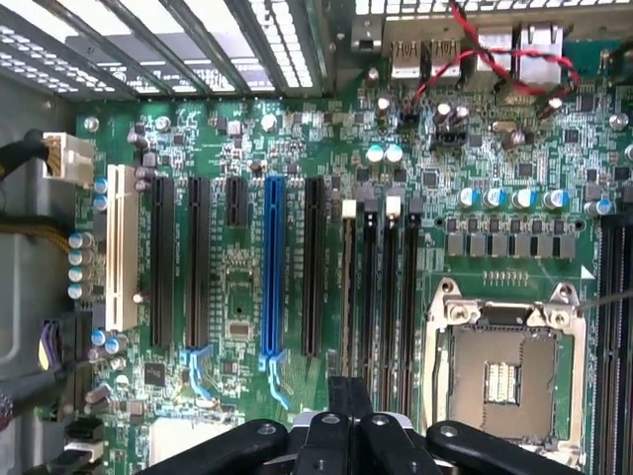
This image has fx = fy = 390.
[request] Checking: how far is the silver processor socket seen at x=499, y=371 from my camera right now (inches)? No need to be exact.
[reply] Approx. 8 in
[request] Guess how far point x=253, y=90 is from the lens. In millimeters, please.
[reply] Approx. 199 mm
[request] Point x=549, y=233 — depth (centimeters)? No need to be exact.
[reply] Approx. 19 cm
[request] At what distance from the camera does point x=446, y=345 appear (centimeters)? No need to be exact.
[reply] Approx. 20 cm
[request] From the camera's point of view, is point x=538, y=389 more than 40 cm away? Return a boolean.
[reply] False
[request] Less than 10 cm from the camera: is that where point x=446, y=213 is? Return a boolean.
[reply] False
